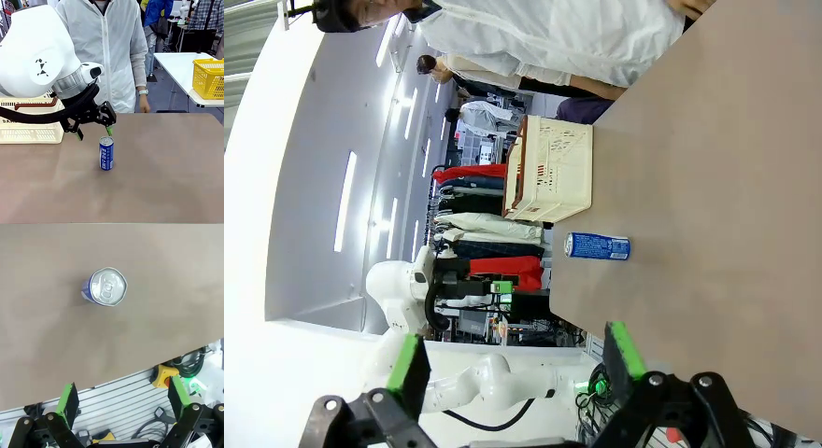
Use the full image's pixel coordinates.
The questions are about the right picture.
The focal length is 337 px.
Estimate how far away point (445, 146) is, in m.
6.654
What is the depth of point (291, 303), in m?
2.261
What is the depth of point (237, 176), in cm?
175.1
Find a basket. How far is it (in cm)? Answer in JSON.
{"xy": [554, 177], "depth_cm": 91.0}
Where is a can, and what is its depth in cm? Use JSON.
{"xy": [598, 246], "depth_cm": 68.1}
